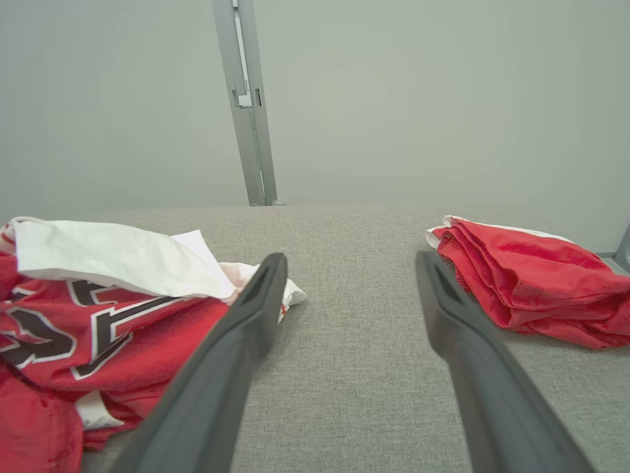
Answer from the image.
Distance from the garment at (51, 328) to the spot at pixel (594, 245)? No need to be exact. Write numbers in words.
one hundred thirteen centimetres
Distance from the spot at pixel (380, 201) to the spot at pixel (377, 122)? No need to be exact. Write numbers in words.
twenty centimetres
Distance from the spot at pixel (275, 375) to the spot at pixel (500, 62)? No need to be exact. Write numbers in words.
seventy-four centimetres
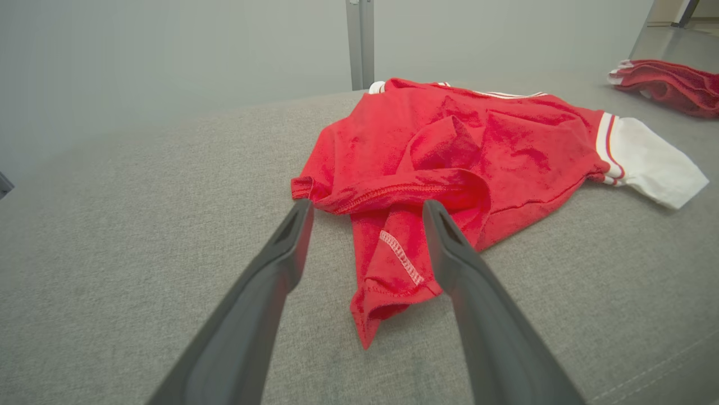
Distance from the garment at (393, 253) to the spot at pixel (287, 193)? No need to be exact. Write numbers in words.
thirteen centimetres
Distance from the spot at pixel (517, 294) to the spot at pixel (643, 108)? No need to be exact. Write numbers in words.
forty centimetres
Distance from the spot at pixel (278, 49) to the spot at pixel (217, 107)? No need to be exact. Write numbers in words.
twenty-three centimetres
